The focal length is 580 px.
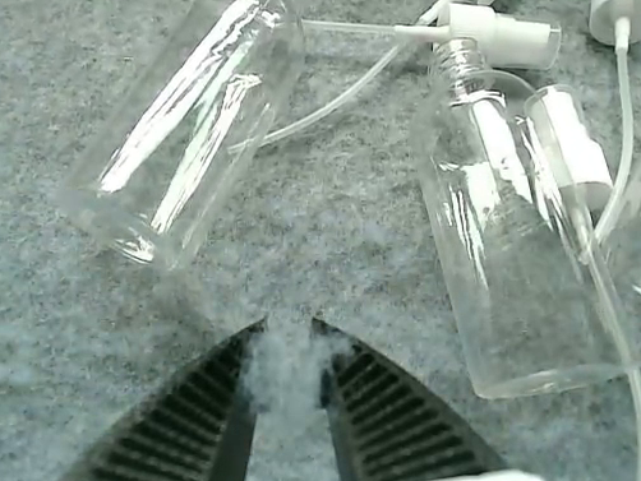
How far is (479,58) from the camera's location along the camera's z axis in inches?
7.48

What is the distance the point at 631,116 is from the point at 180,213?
166 mm

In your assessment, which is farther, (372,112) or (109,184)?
(372,112)

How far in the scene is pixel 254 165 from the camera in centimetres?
19.9

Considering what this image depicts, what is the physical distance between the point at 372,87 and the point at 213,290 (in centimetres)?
9.7

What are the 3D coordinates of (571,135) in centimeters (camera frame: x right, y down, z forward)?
(8.1, -3.4, 19.0)

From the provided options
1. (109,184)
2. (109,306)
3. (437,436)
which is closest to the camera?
(437,436)

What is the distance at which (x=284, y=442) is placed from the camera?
160 mm

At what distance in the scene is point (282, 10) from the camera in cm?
18.6

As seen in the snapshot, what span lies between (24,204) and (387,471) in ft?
0.502

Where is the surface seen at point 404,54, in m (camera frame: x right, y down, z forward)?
(0.032, -0.072, 0.225)

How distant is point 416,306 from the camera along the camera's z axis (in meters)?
0.179

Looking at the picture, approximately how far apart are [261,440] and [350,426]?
67 mm

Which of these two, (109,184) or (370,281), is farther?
(370,281)

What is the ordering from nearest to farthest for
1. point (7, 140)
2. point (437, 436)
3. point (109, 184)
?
1. point (437, 436)
2. point (109, 184)
3. point (7, 140)

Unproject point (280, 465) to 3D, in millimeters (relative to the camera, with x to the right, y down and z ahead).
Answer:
(-11, 62, 157)

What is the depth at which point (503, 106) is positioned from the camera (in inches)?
6.92

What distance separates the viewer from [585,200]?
182 mm

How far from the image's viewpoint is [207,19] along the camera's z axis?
17.5 centimetres

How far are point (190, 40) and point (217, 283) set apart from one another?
0.074 meters

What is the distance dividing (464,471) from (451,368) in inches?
3.41

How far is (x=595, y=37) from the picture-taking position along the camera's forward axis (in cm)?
22.9
